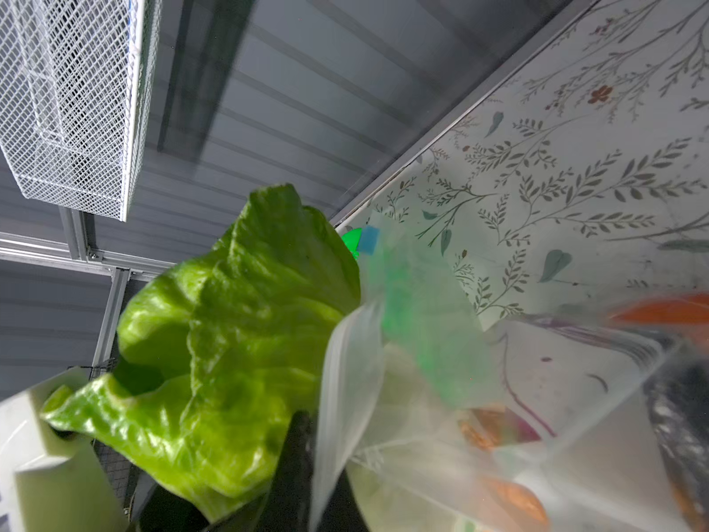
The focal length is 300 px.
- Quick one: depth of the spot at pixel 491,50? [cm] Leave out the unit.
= 37.9
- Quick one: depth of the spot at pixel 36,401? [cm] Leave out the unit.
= 10.8
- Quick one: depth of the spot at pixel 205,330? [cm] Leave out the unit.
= 9.8
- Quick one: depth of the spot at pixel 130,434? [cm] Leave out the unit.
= 9.8
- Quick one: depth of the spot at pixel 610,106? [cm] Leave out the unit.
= 28.5
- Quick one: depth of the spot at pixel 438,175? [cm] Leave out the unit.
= 41.8
